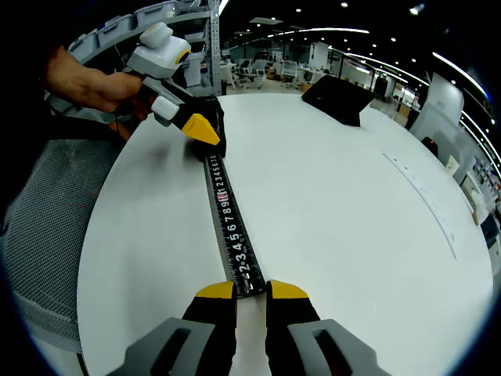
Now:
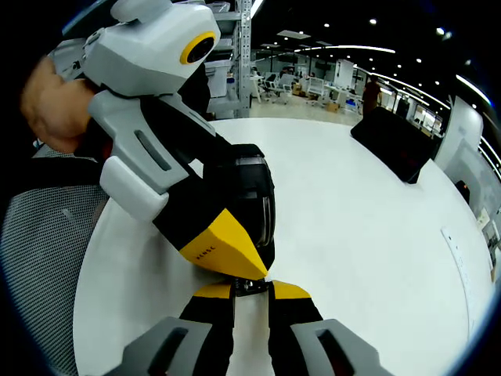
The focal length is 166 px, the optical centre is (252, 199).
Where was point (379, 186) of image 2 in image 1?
[317, 125]
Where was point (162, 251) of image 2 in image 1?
[162, 163]
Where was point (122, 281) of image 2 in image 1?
[134, 184]
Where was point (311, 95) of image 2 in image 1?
[285, 78]
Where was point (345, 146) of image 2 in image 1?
[294, 105]
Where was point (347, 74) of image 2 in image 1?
[322, 55]
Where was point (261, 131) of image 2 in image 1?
[227, 102]
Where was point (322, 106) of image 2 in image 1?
[297, 88]
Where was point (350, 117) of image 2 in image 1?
hidden
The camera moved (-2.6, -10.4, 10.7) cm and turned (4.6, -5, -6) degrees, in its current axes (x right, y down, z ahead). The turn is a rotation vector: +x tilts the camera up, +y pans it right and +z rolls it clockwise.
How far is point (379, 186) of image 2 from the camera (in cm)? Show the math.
Same point in image 1: (317, 125)
Lens distortion: too large to triangulate
Estimated depth ≈ 23.0 cm
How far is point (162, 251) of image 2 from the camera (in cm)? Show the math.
Same point in image 1: (162, 163)
Lens distortion: too large to triangulate
Estimated depth ≈ 14.4 cm
